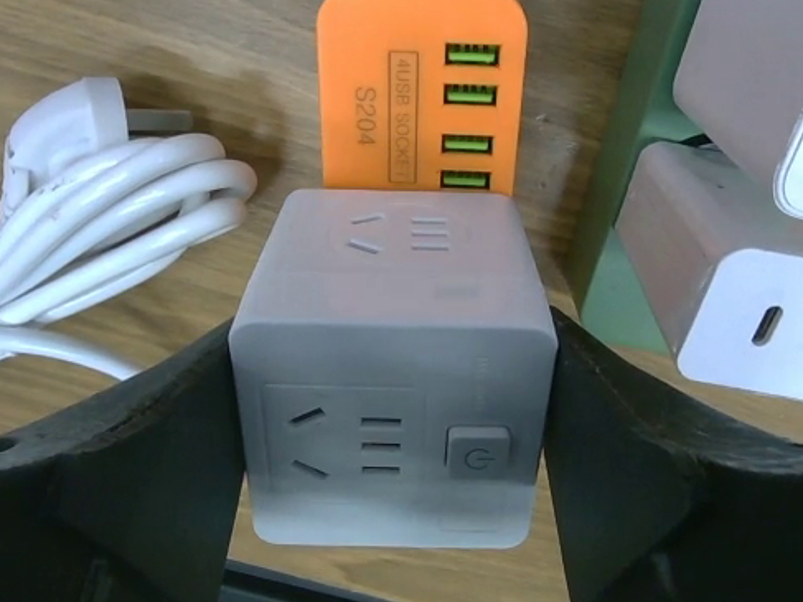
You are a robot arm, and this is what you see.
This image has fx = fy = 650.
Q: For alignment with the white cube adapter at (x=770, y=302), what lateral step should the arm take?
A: Right 63 mm
